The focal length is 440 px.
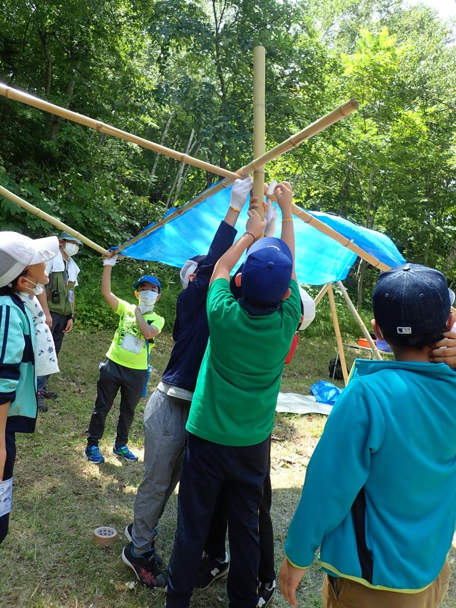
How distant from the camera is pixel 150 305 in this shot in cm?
391

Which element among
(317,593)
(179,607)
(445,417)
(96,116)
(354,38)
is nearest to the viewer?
(445,417)

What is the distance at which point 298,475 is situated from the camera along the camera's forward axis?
412 centimetres

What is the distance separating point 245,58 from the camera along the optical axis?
371 inches

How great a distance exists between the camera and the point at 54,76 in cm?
1119

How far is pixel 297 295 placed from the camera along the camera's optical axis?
192 centimetres

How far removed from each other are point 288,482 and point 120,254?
8.79 feet

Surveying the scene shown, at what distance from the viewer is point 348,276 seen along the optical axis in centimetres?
1764

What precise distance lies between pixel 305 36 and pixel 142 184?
7467 mm

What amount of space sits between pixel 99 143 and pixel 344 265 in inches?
425

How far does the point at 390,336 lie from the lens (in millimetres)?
1337

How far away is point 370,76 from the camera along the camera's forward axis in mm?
11531

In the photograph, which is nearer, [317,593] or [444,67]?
[317,593]

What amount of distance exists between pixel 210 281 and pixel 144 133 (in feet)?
53.2

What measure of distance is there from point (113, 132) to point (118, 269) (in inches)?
355

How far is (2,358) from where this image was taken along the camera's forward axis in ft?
5.84

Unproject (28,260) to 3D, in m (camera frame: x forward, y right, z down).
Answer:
(1.94, -0.88, -0.19)

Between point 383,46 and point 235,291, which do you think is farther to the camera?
point 383,46

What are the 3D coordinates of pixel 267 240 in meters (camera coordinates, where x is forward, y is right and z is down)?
(1.86, 0.17, -0.27)

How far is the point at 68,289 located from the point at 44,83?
8334 mm

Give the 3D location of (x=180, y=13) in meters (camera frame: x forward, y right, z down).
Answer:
(8.83, -0.95, -5.86)

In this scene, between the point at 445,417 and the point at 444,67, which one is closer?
the point at 445,417

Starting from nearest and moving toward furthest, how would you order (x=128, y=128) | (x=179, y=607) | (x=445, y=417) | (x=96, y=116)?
(x=445, y=417) → (x=179, y=607) → (x=96, y=116) → (x=128, y=128)
